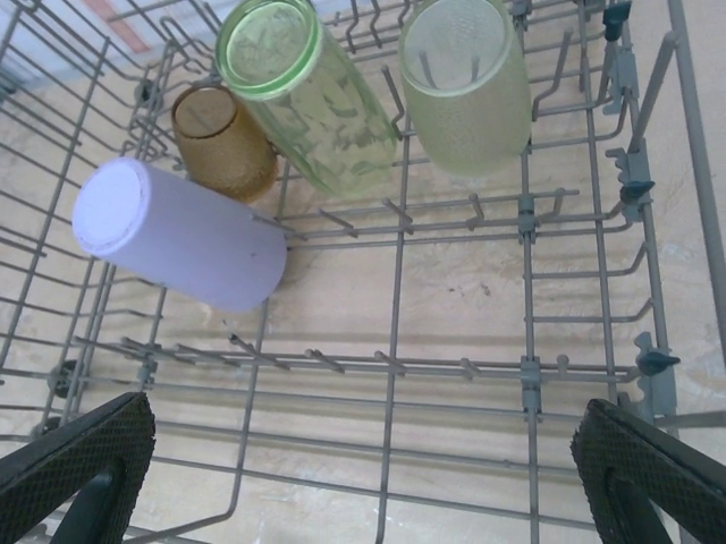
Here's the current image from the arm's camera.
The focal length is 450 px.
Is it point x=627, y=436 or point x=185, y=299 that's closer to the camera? Point x=627, y=436
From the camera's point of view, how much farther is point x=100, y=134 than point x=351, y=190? 0.230 m
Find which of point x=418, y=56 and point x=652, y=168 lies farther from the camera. Point x=652, y=168
